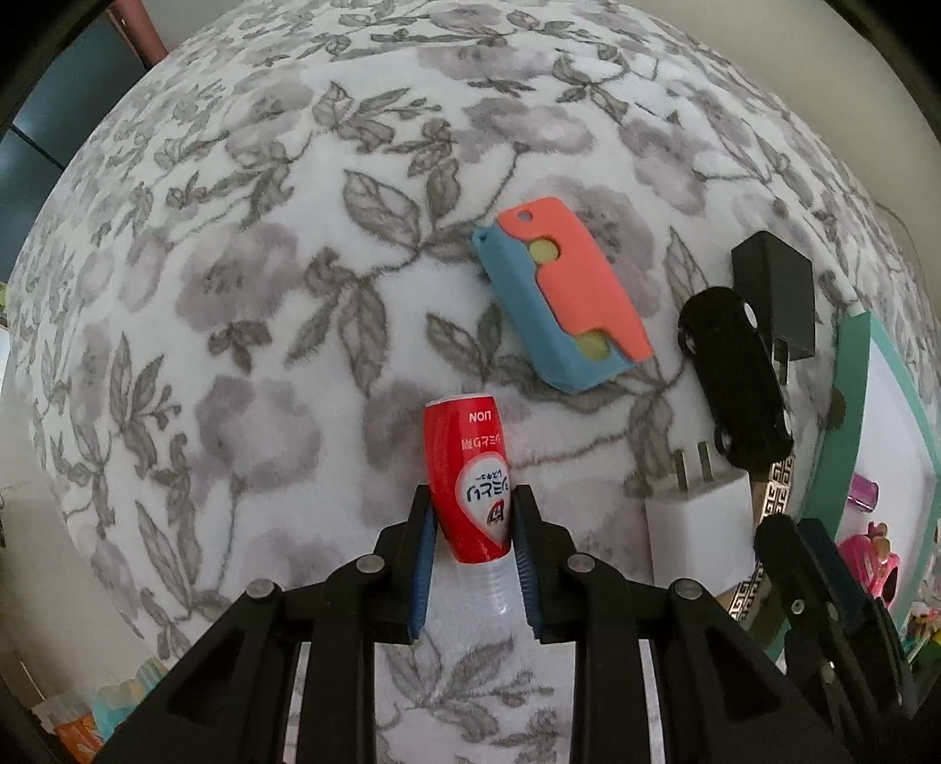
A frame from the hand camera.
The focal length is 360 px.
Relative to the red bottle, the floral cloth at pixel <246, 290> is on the left in the image.
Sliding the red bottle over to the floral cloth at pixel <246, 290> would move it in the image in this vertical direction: up.
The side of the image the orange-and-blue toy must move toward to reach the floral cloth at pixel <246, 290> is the left.
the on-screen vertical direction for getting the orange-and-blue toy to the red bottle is down
